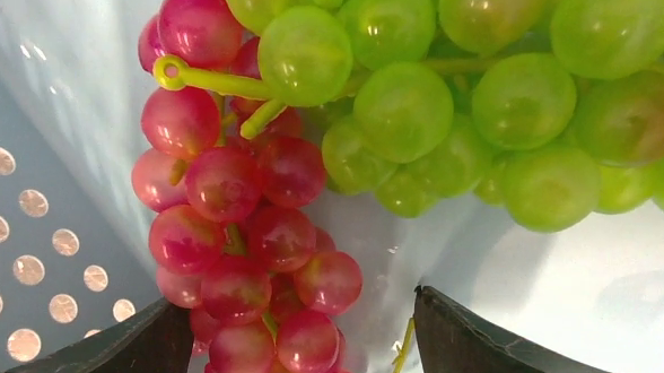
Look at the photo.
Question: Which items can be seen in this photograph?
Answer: Two bunches of grapes, a pale surface, a grey panel with round holes, and dark gripper tips are in view.

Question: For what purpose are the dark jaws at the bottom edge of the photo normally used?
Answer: They are normally used for grasping and holding objects.

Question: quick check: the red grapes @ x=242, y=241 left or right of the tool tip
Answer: Left

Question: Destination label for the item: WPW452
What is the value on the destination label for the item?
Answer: WPW452

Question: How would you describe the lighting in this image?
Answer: The scene is brightly lit, with shiny highlights visible on rounded surfaces.

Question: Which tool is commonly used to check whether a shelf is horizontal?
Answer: A spirit level.

